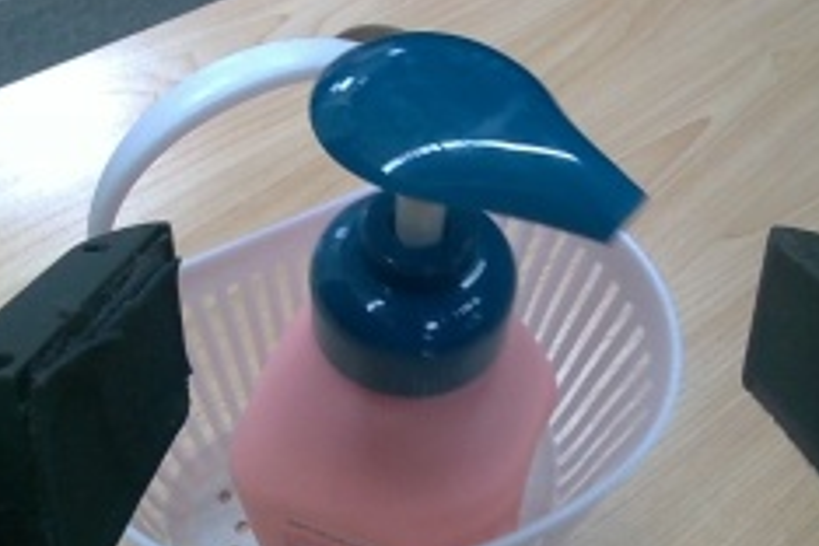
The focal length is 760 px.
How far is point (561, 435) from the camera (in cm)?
21.5
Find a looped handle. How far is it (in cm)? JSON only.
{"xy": [274, 64], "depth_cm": 15.1}
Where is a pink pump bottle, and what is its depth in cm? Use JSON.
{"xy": [390, 428], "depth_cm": 14.3}
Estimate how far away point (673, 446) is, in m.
0.262
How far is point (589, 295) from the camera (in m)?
0.206
